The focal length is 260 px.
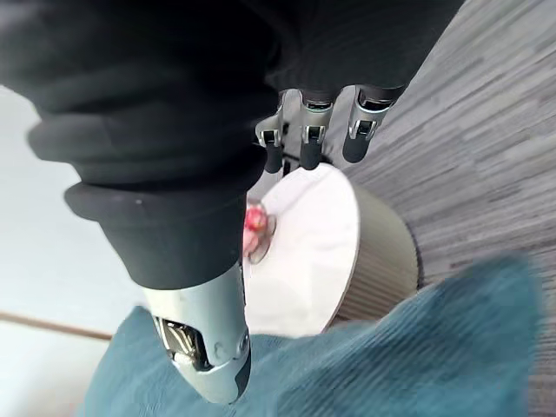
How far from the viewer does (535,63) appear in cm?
63.1

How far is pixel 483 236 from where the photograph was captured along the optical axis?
659mm

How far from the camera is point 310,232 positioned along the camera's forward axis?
2.204ft

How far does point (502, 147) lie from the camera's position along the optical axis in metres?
0.66

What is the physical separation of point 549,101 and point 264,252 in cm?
79.2

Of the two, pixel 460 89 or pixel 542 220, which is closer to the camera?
pixel 542 220

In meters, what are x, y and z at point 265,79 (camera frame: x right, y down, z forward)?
(-0.001, -0.030, 0.056)

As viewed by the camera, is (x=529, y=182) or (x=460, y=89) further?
(x=460, y=89)

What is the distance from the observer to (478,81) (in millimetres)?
740

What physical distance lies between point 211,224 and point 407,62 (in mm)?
65

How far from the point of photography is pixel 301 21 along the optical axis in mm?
50

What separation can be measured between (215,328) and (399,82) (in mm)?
91

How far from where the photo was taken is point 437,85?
2.735 ft

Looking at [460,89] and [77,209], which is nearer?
[77,209]

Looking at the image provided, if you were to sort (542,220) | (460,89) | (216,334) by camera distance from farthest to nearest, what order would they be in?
(460,89), (542,220), (216,334)

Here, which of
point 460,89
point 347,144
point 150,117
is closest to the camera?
point 150,117

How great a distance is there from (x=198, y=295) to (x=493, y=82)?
974 mm

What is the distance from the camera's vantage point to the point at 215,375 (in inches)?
3.43

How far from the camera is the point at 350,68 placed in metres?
0.07

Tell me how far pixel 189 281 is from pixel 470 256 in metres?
0.81

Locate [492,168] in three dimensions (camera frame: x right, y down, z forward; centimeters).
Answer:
(57.0, -12.9, 67.3)

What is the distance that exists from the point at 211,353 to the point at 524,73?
96.2cm

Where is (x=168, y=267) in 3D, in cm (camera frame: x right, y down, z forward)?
(-2.6, 1.2, 6.6)
